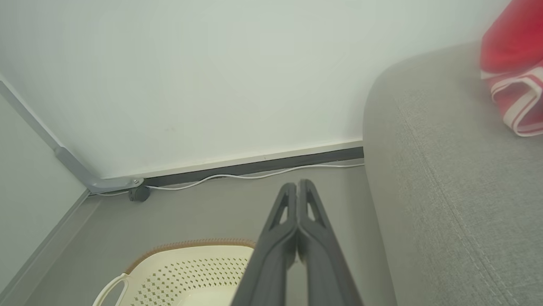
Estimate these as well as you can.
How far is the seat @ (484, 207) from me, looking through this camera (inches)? around 7.7 inches
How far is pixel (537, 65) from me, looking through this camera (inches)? around 7.9 inches
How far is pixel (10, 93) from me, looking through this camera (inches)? around 30.8 inches
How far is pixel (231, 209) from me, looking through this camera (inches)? around 31.3 inches
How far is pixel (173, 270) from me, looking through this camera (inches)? around 21.9 inches
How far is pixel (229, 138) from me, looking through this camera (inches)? around 33.1 inches
